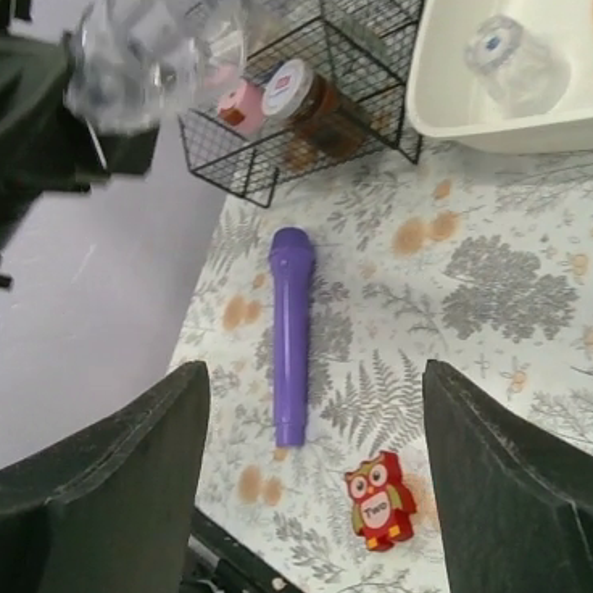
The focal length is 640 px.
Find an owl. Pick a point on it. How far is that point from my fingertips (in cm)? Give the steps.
Where the fingertips would meet: at (315, 377), depth ≈ 14.9 cm
Owl: at (382, 501), depth ≈ 50.2 cm
Ahead = object depth - fingertip depth = 50.2 - 14.9 = 35.3 cm
Right of the fingertips ≈ 5.0 cm
Down from the fingertips ≈ 14.5 cm
Total distance = sqrt(ahead^2 + right^2 + down^2) = sqrt(35.3^2 + 5.0^2 + 14.5^2) = 38.5 cm
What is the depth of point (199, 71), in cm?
24.3
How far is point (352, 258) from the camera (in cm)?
65.3
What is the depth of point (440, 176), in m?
0.594
